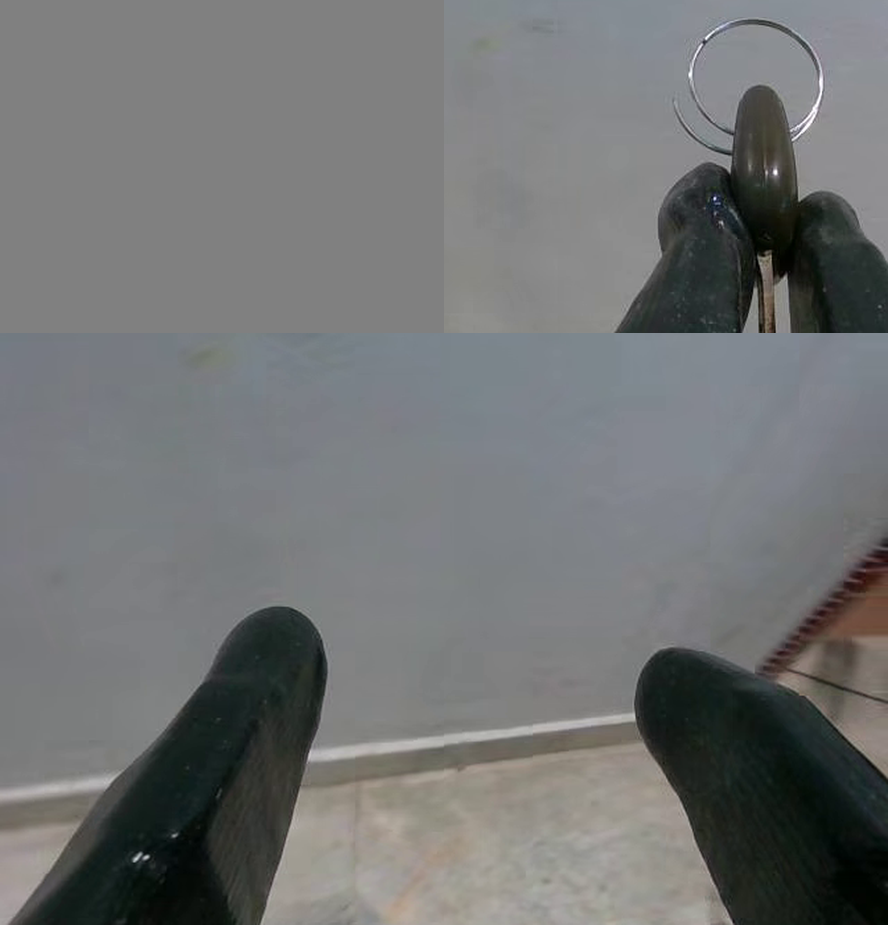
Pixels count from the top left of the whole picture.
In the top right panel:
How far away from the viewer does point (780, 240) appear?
0.086m

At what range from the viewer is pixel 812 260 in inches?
2.94

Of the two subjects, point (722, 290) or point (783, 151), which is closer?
point (722, 290)

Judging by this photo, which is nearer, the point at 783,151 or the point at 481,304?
the point at 783,151

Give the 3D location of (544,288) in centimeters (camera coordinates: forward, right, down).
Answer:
(76.6, -17.0, 17.3)

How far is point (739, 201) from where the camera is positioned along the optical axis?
8.9cm

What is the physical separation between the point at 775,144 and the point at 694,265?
0.105 ft

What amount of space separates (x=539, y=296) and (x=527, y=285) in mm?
22

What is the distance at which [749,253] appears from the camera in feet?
0.272

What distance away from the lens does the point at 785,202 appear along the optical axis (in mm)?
86

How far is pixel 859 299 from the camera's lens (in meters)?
0.063

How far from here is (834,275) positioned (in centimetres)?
6.8

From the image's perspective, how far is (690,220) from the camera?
0.083 m

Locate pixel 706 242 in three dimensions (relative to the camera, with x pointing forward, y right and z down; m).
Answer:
(0.076, 0.006, 0.011)

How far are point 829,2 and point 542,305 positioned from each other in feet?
1.891

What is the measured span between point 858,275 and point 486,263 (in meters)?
0.780
